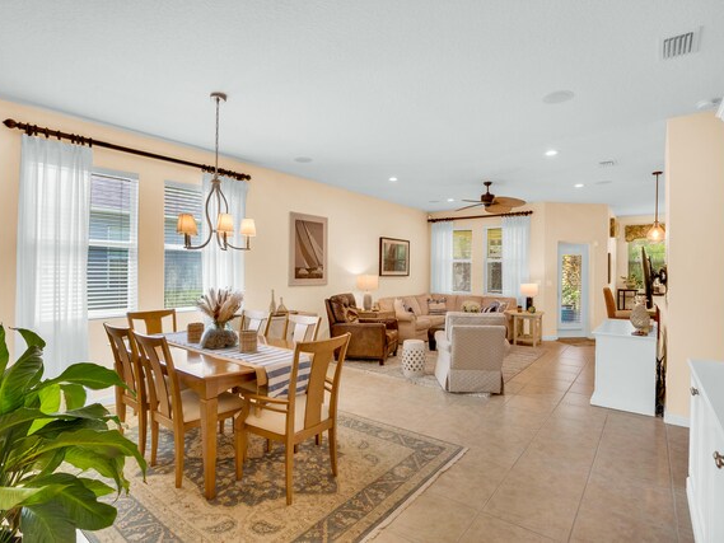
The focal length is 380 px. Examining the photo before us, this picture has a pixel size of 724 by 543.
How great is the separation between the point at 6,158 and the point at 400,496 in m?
4.18

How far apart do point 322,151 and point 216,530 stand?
3.85 m

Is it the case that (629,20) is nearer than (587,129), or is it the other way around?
(629,20)

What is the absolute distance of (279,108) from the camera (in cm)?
340

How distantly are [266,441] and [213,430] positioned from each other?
2.69 feet

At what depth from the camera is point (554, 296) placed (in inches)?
301

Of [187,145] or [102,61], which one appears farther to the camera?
[187,145]

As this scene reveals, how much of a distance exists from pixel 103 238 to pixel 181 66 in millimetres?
2143

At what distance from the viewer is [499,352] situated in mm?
4164

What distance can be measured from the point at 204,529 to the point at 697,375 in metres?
2.76

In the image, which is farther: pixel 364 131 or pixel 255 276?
pixel 255 276

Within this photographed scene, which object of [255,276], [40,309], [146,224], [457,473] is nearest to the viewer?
[457,473]

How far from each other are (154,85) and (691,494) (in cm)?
455

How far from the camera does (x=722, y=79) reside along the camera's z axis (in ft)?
8.89

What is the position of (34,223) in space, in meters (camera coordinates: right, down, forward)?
(-2.88, -0.43, 3.39)

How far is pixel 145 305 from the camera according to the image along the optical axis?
13.8 ft

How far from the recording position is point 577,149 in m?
4.40

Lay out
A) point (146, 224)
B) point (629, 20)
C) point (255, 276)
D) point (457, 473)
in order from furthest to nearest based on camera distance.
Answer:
point (255, 276)
point (146, 224)
point (457, 473)
point (629, 20)

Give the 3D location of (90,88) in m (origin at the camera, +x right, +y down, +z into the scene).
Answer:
(-2.15, -1.46, 3.05)

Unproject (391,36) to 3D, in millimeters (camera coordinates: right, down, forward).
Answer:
(179, -1426, 2298)

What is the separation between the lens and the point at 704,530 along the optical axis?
1774 mm

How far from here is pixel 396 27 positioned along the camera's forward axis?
221cm

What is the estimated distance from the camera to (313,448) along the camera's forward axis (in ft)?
9.79
